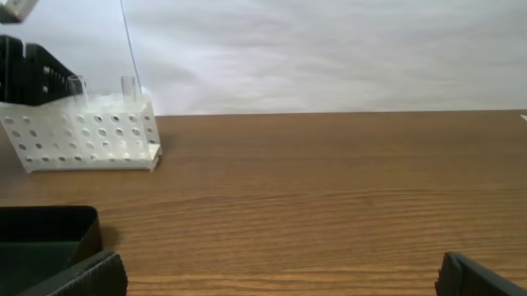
- Can you tell me the distance from the gripper's fingers to the test tube at (76, 81) (centimetres)? A rough figure will do. Write numbers in words.
- forty-three centimetres
- how much distance between gripper fingers and the white perforated plastic test-tube rack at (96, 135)
Report lengths in centimetres. A rough figure will do. Write numbers in words.
- forty-two centimetres
